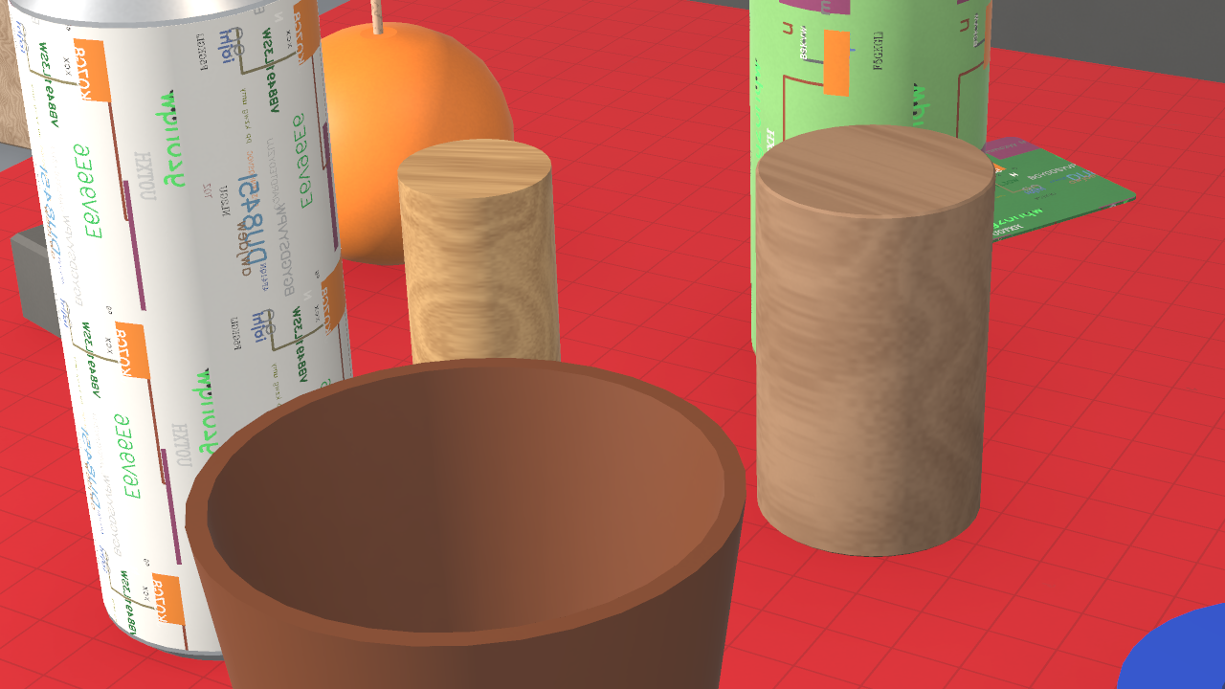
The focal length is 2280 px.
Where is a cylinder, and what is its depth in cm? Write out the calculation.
Location: (872, 336)
Edges: (875, 124), (875, 556)
Size in pixels = 556 - 124 = 432 px
True size ≈ 8.8 cm
Distance from the camera = focal length · true size / size in pixels = 2280 · 8.8 / 432 = 46.4 cm
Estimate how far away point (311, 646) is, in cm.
28.8
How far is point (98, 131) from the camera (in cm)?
38.6
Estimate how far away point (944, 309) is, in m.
0.44
